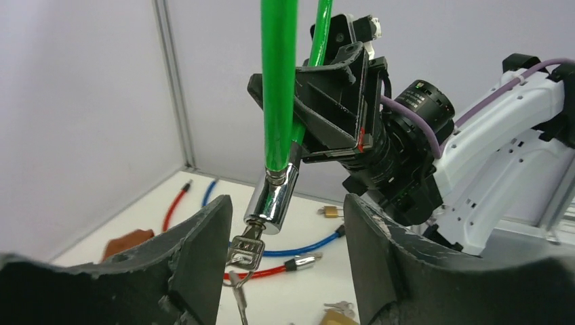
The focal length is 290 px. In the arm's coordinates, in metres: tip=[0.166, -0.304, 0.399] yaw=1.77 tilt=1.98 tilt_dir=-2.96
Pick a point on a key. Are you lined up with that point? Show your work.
Key: at (247, 252)
Where the gripper would land, going straight down: (288, 199)
Error right in the picture: about -0.021 m
Error up in the picture: about -0.016 m
Picture right, in the arm's axes = (cos(yaw), sin(yaw)) = (cos(1.77), sin(1.77)) = (-0.198, 0.980)
Picture up, in the arm's axes = (-sin(yaw), cos(yaw)) = (-0.980, -0.198)
Move = error right * picture right + error up * picture up = -0.021 * (-0.198, 0.980) + (-0.016) * (-0.980, -0.198) = (0.020, -0.017) m
Goal = tip + move = (0.166, -0.304) + (0.020, -0.017) = (0.186, -0.321) m
Distance to move = sqrt(0.020^2 + (-0.017)^2) = 0.026 m
Lined up (within 0.02 m)? 0.026 >= 0.02, so no
